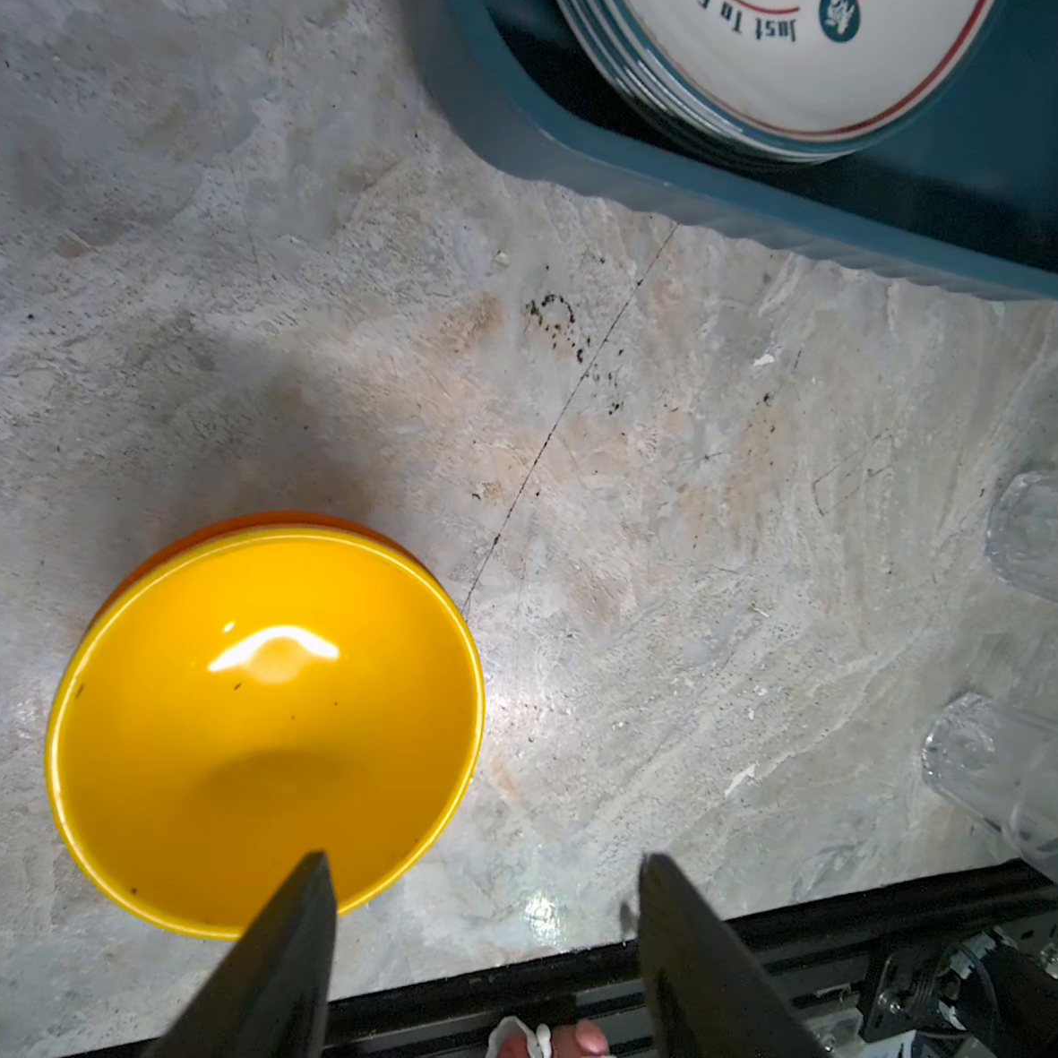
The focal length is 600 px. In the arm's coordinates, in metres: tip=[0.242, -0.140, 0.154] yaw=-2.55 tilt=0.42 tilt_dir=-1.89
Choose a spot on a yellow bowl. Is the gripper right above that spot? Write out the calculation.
Yellow bowl: pixel (267, 724)
Spot straight below the gripper: (363, 632)
Offset right in the image ≈ -0.031 m
Offset up in the image ≈ -0.034 m
Image right, in the arm's axes = (cos(yaw), sin(yaw)) = (cos(-2.55), sin(-2.55)) = (-0.830, -0.558)
Image up, in the arm's axes = (-sin(yaw), cos(yaw)) = (0.558, -0.830)
Move = offset right × image right + offset up × image up = -0.031 × (-0.830, -0.558) + (-0.034) × (0.558, -0.830) = (0.007, 0.046) m
Target = tip + move = (0.242, -0.140) + (0.007, 0.046) = (0.249, -0.094) m
Length of the move = √(0.007² + 0.046²) = 0.047 m
Lined up (within 0.02 m)? 0.047 ≥ 0.02, so no
